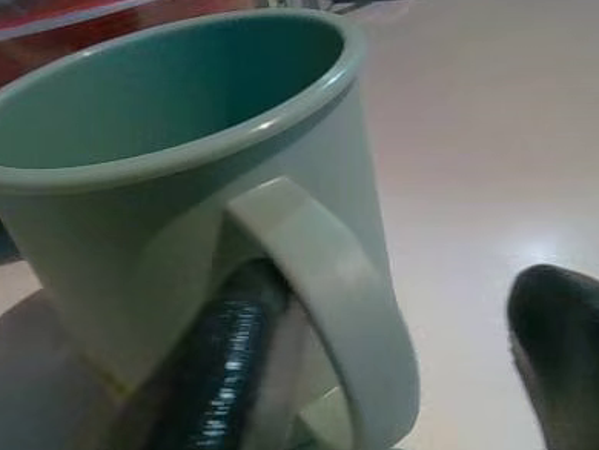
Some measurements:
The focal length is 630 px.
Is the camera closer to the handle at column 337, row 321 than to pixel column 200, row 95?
yes
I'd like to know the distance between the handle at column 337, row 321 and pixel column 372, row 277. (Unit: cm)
1 centimeter
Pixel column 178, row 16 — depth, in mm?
204 millimeters
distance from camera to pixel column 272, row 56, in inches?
6 inches
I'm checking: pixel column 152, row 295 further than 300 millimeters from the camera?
no
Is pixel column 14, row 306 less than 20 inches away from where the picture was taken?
yes
